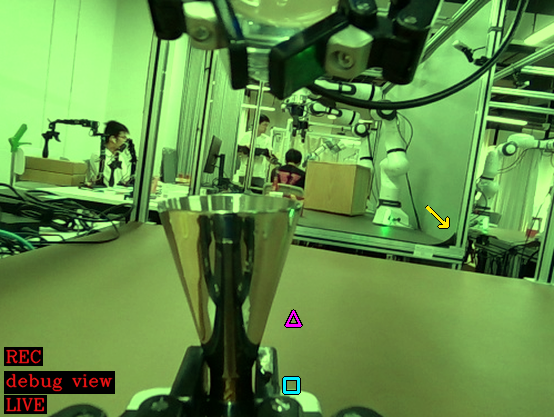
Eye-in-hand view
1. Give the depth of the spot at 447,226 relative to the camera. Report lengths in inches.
80.2 inches.
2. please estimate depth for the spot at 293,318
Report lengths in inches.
23.6 inches.
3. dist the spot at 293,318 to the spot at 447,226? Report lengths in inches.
64.2 inches.
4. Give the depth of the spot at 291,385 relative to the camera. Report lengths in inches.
15.9 inches.
